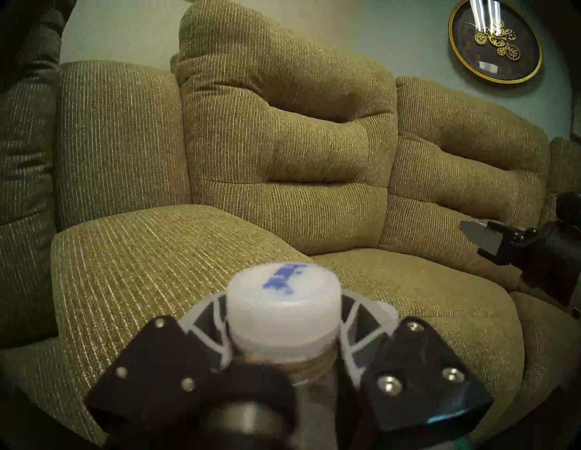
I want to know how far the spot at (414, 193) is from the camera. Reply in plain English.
The camera depth at the spot at (414, 193) is 744 mm.
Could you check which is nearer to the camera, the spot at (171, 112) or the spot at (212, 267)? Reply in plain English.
From the camera's viewpoint, the closer of the spot at (171, 112) and the spot at (212, 267) is the spot at (212, 267).
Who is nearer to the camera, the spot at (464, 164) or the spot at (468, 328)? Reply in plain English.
Weighing the spot at (464, 164) against the spot at (468, 328) for camera distance, the nearer is the spot at (468, 328).
